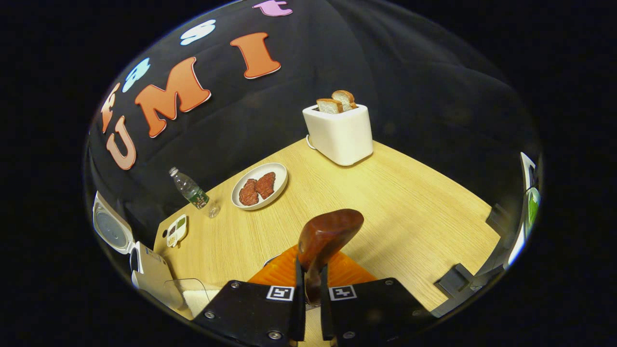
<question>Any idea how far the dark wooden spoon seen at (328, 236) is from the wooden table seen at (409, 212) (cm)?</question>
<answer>About 25.4 cm.</answer>
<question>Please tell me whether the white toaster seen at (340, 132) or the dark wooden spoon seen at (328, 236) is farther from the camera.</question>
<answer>The white toaster.</answer>
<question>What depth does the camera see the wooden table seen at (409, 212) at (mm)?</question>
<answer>About 246 mm.</answer>
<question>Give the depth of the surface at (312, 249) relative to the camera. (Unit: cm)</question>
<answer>About 8.3 cm.</answer>
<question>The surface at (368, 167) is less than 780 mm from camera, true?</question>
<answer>Yes.</answer>
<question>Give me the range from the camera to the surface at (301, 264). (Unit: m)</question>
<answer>About 0.098 m.</answer>
